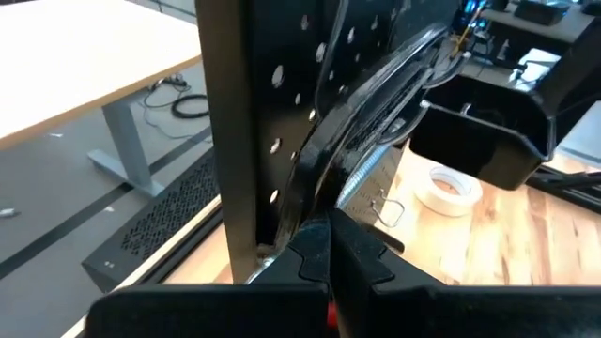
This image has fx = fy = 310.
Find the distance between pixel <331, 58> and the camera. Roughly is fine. Close to 12 centimetres.
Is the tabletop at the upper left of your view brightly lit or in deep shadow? brightly lit
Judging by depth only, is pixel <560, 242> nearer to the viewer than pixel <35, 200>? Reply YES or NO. YES
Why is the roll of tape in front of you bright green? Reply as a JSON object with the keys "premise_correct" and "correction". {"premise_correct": false, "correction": "The roll of tape is white, not bright green."}
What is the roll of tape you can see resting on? a wooden tabletop
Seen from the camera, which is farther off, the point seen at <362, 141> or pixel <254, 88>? The point seen at <362, 141> is the more distant one.
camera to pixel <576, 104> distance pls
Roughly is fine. Looks like 93 centimetres.
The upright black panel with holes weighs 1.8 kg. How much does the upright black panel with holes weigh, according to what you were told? 1.8 kg
